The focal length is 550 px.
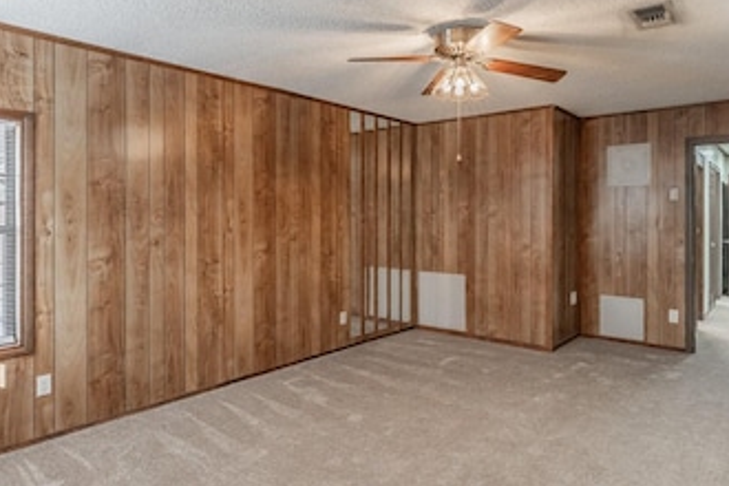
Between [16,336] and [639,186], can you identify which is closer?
[16,336]

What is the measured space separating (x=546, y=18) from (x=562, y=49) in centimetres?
59

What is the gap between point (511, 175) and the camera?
5337 mm

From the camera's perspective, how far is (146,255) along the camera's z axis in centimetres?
371

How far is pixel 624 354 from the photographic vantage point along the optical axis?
495cm

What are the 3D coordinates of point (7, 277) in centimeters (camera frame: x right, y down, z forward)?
(-201, 18, 319)

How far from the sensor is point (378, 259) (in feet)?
19.3

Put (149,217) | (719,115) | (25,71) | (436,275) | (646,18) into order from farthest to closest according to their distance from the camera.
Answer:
(436,275), (719,115), (149,217), (25,71), (646,18)

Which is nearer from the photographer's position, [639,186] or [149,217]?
[149,217]

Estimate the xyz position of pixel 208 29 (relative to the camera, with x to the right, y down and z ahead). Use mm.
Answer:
(-860, -1193, 3027)

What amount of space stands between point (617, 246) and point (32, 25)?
5.11 m

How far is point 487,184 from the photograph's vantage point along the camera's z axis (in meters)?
5.53

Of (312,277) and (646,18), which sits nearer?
(646,18)

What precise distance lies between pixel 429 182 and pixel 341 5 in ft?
11.4

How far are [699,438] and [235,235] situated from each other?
10.9 feet

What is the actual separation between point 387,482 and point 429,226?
3.59m

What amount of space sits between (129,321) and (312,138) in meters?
2.13

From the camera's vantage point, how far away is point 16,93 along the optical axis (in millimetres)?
3090

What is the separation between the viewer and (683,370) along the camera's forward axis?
4.47 metres

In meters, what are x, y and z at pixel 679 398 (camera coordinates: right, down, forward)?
(2.20, 1.07, 3.81)

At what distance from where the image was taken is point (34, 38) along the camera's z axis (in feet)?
10.3

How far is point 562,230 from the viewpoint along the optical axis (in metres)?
5.30

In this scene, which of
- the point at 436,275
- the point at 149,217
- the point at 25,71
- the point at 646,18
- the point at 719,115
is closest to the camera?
the point at 646,18
